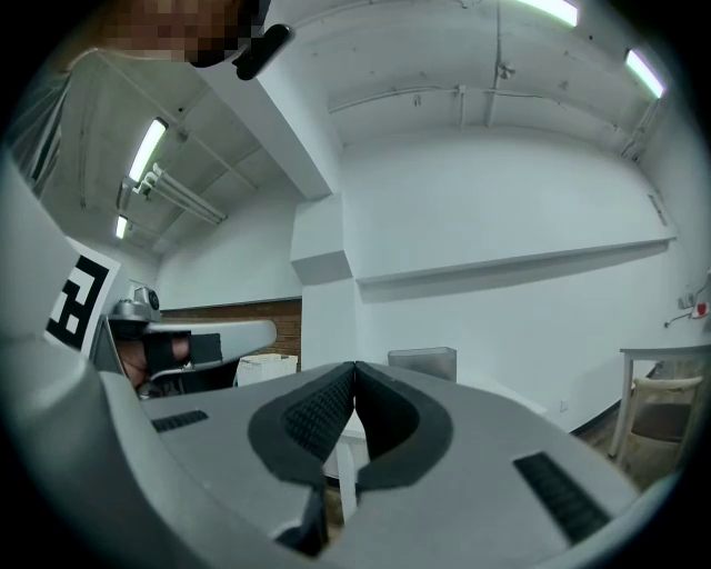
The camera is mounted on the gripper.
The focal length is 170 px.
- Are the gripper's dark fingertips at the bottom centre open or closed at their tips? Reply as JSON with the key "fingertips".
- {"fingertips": "closed"}
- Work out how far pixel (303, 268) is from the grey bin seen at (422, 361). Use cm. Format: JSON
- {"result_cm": 89.2}
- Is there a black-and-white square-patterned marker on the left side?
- Yes, there is.
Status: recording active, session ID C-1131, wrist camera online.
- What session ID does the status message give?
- C-1131
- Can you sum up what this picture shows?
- A fisheye view past a grey gripper with dark fingertips into a white-walled room with ceiling lights, a table and chair at the right, and a person partly visible at the left.
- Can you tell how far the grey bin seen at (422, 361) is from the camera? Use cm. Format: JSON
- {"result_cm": 74.2}
